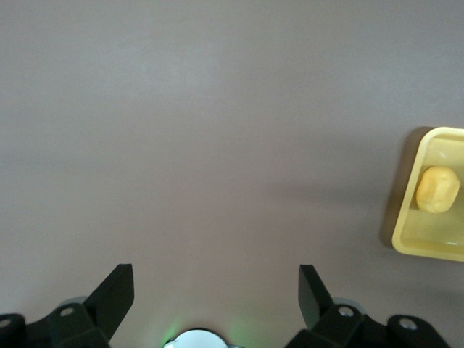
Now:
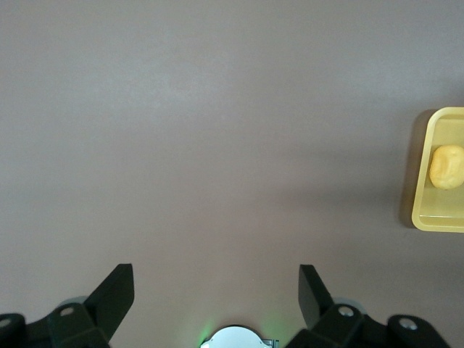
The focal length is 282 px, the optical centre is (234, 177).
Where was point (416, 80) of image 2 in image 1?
[414, 93]
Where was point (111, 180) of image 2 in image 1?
[80, 169]
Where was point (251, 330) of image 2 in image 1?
[216, 335]
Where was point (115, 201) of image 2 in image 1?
[84, 192]
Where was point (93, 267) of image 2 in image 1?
[58, 257]
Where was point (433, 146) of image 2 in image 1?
[423, 166]
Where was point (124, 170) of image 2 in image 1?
[94, 161]
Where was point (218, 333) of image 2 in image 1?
[183, 334]
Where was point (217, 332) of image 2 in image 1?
[182, 334]
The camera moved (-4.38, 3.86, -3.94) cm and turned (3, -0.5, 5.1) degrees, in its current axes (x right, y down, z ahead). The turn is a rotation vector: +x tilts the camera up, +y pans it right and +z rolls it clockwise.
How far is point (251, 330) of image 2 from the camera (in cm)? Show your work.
In image 1: (216, 335)
Lens distortion: small
With the camera's turn undone = (216, 335) rotated by (-3, 0.5, -5.1) degrees = (233, 356)
Disparity in y = 356 - 330 = 26 px
Pixels from centre = 356 - 177 = 179 px
Depth = (focal length * move down - pixels from centre * move ahead) / disparity = (282 * 3.86 - 179 * (-3.94)) / 26 = (1088.52 - (-705.26)) / 26 = 1793.78 / 26 = 69.0 cm
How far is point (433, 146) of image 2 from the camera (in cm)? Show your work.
In image 1: (423, 166)
Lens distortion: small
With the camera's turn undone = (423, 166) rotated by (-3, 0.5, -5.1) degrees = (425, 164)
Disparity in y = 164 - 146 = 18 px
Pixels from centre = 164 - 177 = -13 px
Depth = (focal length * move down - pixels from centre * move ahead) / disparity = (282 * 3.86 - (-13) * (-3.94)) / 18 = (1088.52 - 51.22) / 18 = 1037.3 / 18 = 57.6 cm
